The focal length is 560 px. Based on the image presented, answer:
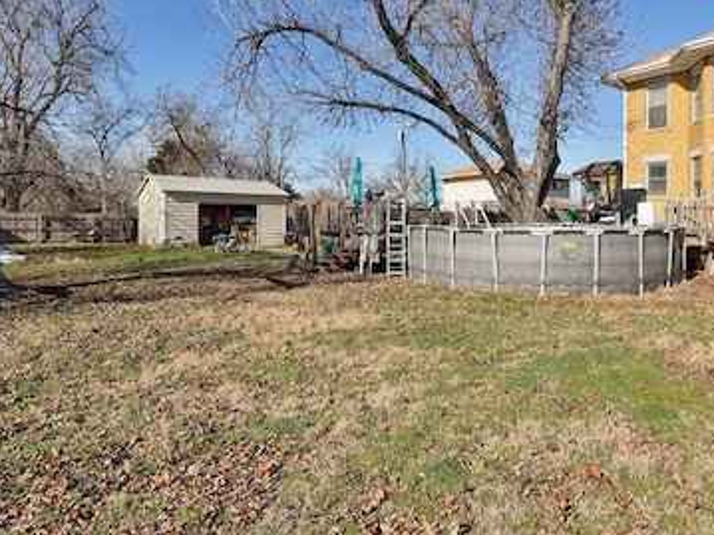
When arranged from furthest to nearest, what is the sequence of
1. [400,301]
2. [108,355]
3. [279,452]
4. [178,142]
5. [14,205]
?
[178,142] > [14,205] > [400,301] > [108,355] > [279,452]

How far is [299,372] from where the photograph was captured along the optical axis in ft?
21.2

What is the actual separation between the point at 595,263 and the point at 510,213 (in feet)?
13.1

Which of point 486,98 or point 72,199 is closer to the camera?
point 486,98

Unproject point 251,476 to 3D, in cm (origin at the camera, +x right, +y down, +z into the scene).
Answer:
(-68, 141, 408)

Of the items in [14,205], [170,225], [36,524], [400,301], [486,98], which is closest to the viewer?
[36,524]

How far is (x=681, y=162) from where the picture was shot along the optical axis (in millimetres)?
17551

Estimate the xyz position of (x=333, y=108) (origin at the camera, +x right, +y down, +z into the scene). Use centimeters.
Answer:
(-54, -417, 1458)

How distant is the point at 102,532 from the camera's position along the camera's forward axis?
356cm

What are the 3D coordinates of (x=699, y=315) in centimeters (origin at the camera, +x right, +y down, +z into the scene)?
(543, 77, 821)

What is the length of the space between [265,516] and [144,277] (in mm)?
13641

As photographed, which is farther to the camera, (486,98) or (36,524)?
(486,98)

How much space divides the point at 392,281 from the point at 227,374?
304 inches

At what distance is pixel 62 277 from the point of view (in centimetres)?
1662

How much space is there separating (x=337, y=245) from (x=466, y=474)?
13684 mm

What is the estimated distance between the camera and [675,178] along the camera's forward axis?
58.1 ft

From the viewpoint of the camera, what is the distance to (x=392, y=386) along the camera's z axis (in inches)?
227

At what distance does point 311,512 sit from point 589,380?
3297 millimetres

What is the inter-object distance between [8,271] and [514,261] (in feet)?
50.6

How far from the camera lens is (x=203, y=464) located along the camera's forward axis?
14.3 ft

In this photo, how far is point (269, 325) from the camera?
9147mm

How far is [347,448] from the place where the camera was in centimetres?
439
